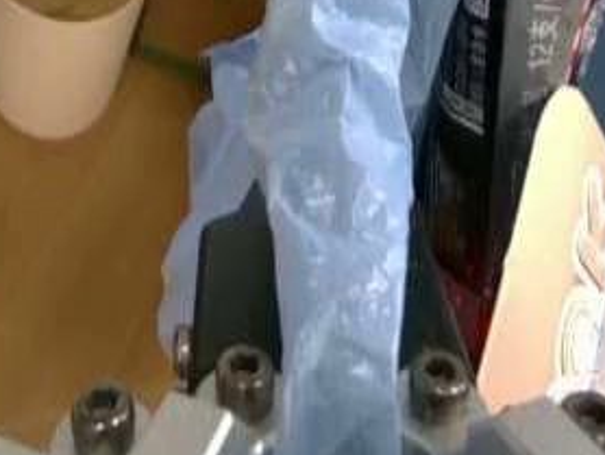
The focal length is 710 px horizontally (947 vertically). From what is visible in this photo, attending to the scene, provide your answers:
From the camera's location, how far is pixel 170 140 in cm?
101.6

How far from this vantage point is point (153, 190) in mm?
985

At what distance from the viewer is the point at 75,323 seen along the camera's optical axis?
884 mm

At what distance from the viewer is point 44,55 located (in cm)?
79.4

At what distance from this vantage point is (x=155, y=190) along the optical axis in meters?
0.986

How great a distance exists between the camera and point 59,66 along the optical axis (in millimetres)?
818

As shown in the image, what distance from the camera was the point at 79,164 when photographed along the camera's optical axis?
0.948 meters

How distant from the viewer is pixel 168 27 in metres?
0.981

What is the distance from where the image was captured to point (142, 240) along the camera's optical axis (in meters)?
0.955

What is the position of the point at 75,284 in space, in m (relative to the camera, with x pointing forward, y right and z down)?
(0.899, -0.297, 0.055)
